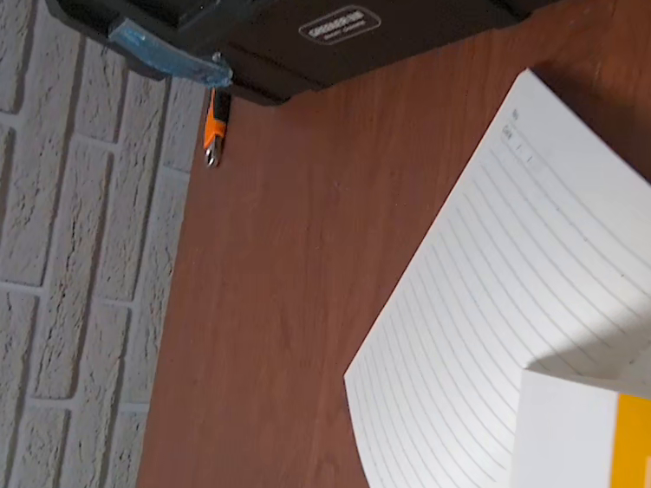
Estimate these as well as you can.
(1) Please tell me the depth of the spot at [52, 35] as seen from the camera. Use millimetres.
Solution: 700 millimetres.
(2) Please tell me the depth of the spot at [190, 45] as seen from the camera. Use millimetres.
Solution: 411 millimetres.
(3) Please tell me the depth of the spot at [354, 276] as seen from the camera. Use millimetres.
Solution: 387 millimetres.
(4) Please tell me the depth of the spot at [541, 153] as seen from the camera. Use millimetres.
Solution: 267 millimetres.
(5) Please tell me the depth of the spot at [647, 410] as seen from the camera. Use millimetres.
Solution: 145 millimetres.
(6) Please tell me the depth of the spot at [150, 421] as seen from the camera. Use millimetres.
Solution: 655 millimetres.
